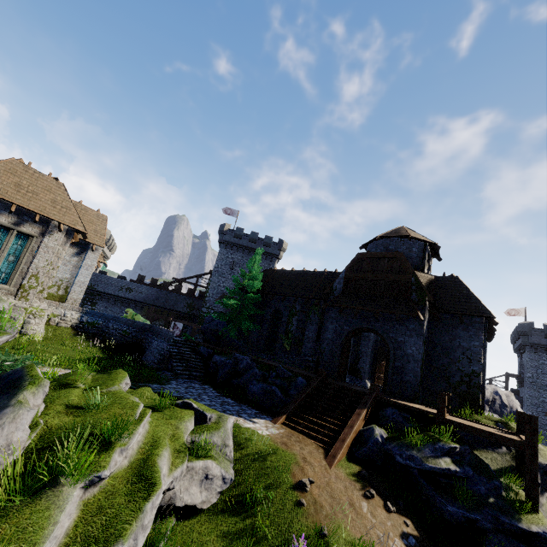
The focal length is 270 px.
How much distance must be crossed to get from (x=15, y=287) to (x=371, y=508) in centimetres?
2248

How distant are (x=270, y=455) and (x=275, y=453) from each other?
0.76ft

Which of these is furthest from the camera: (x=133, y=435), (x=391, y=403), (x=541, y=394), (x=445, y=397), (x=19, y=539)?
(x=541, y=394)

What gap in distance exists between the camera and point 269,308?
87.3 feet

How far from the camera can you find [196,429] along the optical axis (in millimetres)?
9109

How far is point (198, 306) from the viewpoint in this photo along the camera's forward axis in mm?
44969

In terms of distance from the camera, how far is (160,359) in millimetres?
18516

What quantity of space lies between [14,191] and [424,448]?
2605 cm

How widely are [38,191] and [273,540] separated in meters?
23.3

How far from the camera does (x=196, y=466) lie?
25.2 feet

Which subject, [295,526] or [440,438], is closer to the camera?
[295,526]

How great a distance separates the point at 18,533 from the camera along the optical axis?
4215 mm

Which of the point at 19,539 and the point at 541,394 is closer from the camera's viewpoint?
the point at 19,539

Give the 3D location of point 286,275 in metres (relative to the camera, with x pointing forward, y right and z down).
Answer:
(28.12, 1.36, 0.22)

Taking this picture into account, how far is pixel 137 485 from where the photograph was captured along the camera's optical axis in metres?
5.81

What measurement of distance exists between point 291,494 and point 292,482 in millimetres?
393

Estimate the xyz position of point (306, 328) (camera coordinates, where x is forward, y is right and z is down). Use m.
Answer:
(23.47, 2.82, 4.73)

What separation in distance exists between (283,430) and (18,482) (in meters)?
9.09

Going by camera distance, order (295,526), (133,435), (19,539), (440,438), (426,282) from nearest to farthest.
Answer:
(19,539), (133,435), (295,526), (440,438), (426,282)

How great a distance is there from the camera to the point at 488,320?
17.6 metres

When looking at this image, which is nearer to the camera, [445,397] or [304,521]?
[304,521]

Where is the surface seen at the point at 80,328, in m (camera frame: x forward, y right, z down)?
(20.62, -14.53, 4.16)

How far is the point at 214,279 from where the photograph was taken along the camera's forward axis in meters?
44.3
